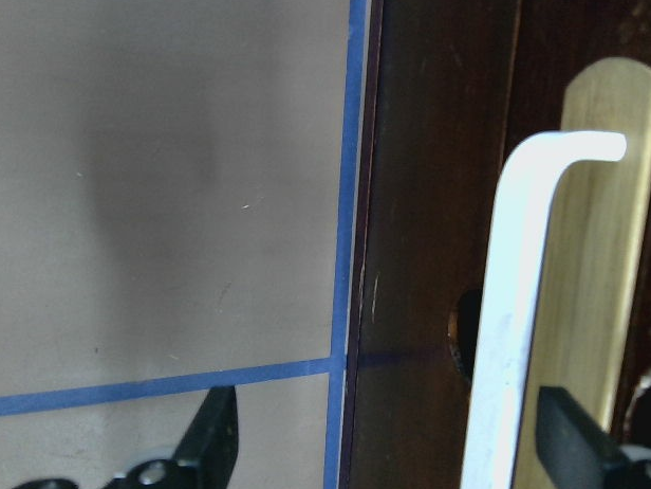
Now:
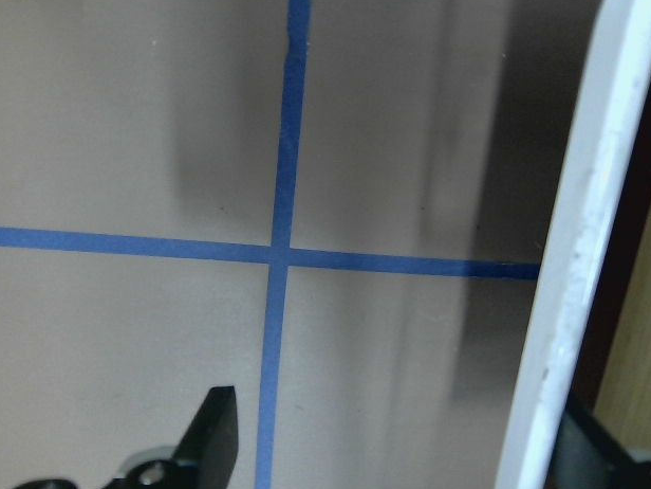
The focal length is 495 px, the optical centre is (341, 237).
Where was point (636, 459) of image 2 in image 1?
on the gripper
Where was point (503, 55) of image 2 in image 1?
[81, 174]
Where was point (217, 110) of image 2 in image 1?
out of view
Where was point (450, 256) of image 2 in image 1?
[80, 385]
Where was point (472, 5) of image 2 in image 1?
[28, 128]
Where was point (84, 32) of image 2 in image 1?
out of view
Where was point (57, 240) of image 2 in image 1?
out of view
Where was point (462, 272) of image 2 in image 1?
[100, 399]
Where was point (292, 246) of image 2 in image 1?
out of view
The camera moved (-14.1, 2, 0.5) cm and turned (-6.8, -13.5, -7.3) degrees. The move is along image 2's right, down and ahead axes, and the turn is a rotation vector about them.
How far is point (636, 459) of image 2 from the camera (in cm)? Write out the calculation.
Match in image 1: it moves with the camera, so can't triangulate
Depth ≈ 10.3 cm
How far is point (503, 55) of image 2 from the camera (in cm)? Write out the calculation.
Match in image 1: (81, 174)
Lens distortion: small
Corrected for the turn = (81, 174) rotated by (6.8, 13.5, 7.3) degrees = (224, 97)
Shift in x = 224 - 503 = -279 px
Pixels from centre = 224 - 341 = -117 px
Depth = (focal length × move right - pixels from centre × move ahead) / shift = (495 × (-14.1) - (-117) × 0.5) / (-279) = (-6979.5 - (-58.5)) / (-279) = -6921 / (-279) = 24.8 cm
